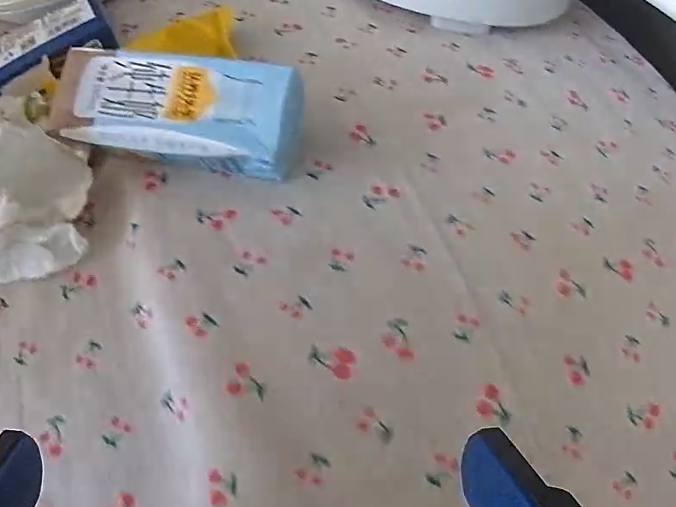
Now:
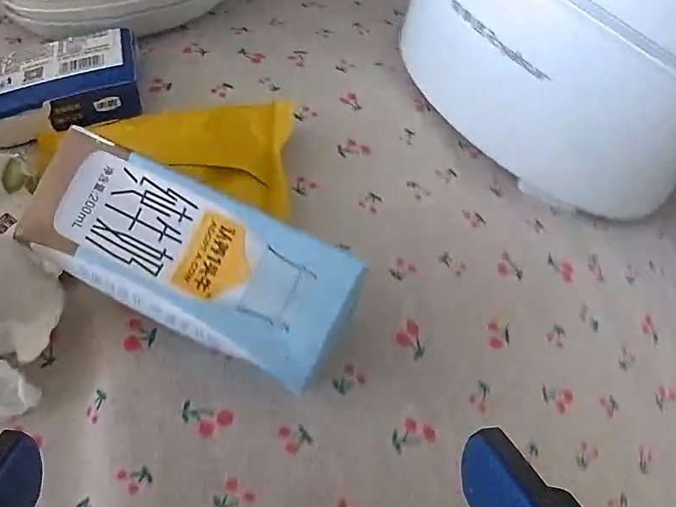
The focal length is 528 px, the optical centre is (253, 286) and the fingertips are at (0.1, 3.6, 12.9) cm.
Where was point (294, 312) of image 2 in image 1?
[253, 110]
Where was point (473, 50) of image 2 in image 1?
out of view
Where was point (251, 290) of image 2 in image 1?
[220, 105]
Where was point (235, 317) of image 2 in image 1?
[215, 126]
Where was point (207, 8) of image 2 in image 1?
out of view
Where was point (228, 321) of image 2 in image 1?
[210, 130]
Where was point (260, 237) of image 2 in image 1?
[218, 71]
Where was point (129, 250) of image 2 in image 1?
[131, 109]
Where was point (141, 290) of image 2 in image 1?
[145, 130]
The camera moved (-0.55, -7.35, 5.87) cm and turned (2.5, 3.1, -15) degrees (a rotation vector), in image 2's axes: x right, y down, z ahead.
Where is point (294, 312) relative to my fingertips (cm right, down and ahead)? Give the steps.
In image 1: (253, 110)
Lens distortion: small
Corrected for the turn = (253, 110) rotated by (-2.5, -3.1, 15) degrees = (267, 137)
Disparity in y = 137 - 312 = -175 px
Pixels from centre = 137 - 286 = -149 px
Depth = (focal length * move down - pixels from centre * move ahead) / disparity = (528 * (-7.35) - (-149) * 5.87) / (-175) = (-3880.8 - (-874.63)) / (-175) = -3006.17 / (-175) = 17.2 cm
Right of the camera = (x - centre x) * depth / focal length = (294 - 253) * 17.2 / 528 = 1.3 cm
Down from the camera = (y - centre y) * depth / focal length = (312 - 286) * 17.2 / 528 = 0.8 cm
Offset = (right, down, depth) - fingertips = (1.3, 0.8, 17.2) - (0.1, 3.6, 12.9) = (1.2, -2.8, 4.3) cm
Is that point where the fingertips would close? no
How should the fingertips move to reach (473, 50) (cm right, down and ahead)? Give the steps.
In image 1: out of view, so can't triangulate
Estimated depth ≈ 23.2 cm
Right of the camera ≈ 11.2 cm
Down from the camera ≈ -12.0 cm
Offset = (right, down, depth) - fingertips = (11.2, -12.0, 23.2) - (0.1, 3.6, 12.9) = (11.1, -15.6, 10.3) cm
Is that point where the fingertips would close? no
